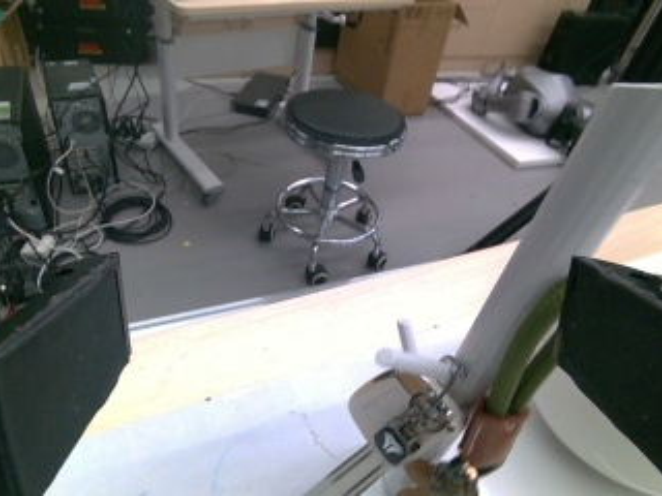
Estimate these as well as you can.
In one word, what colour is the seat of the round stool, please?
Black
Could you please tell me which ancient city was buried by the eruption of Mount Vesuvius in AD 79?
The Roman city of Pompeii was buried by that eruption.
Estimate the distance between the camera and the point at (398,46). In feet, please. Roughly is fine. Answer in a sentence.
In camera coordinates, the point at (398,46) has a depth of 7ft.
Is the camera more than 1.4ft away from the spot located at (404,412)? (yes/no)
no
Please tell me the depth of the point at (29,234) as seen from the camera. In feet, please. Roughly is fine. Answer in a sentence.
The depth of the point at (29,234) is 4ft.
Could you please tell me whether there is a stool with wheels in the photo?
Yes, there is a stool with wheels on the floor.
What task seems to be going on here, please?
Possibly reaching for items hanging on a stand
